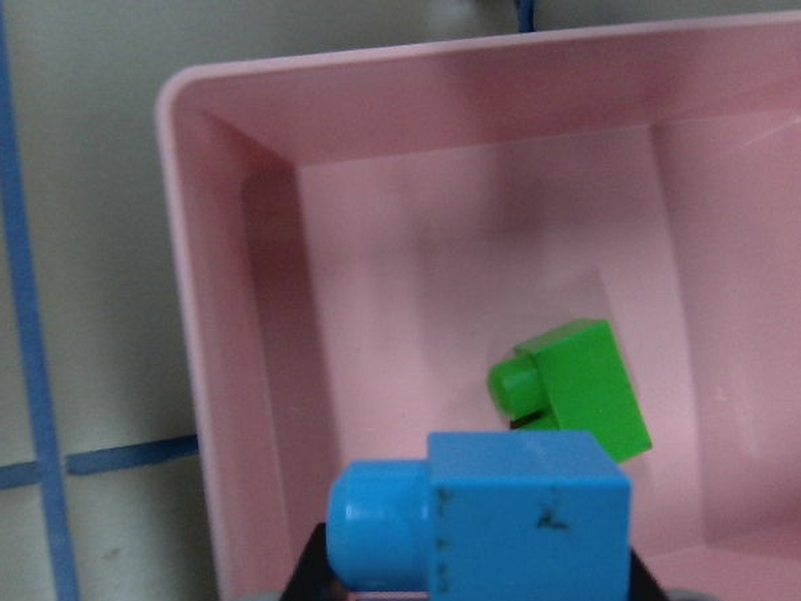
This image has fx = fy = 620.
(1) After a 6 cm push forward along its pointing axis, is the end effector still shy of the box near (391, 214)? Return JSON.
Solution: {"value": true}
(2) Would the gripper have to move left or right to meet the box near (391, 214)? Return JSON.
Solution: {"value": "left"}
